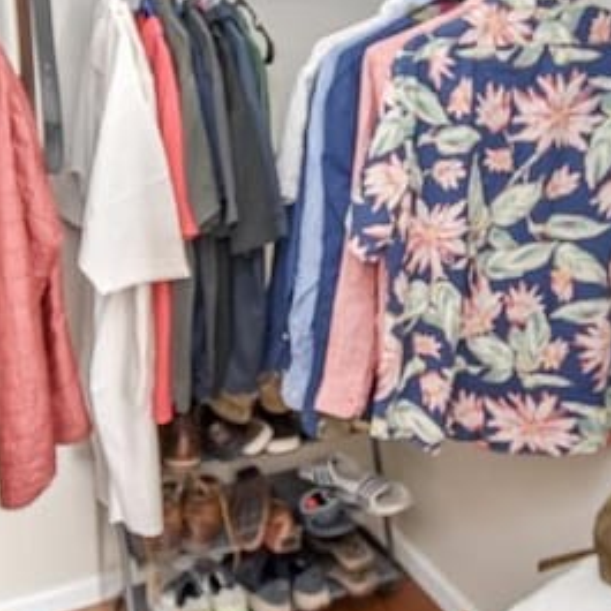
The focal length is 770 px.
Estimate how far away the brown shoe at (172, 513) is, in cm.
191.7
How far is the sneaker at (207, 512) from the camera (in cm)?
192.6
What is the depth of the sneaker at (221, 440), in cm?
184.2
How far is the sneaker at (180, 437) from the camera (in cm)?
178.4
